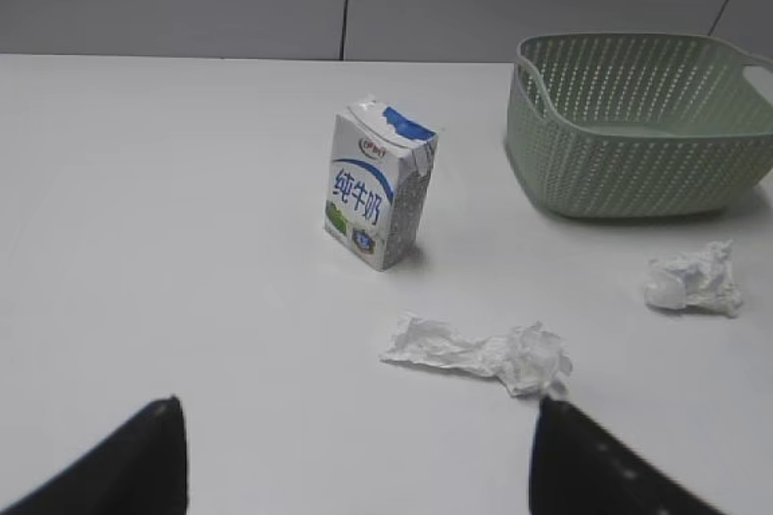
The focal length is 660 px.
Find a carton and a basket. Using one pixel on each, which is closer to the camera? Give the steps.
Carton: at (377, 184), depth: about 39.2 cm
Basket: at (639, 187), depth: about 48.3 cm
Depths: 39.2 < 48.3
Closer: carton
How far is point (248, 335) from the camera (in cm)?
41.0
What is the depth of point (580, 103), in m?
0.617
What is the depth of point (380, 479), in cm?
34.8
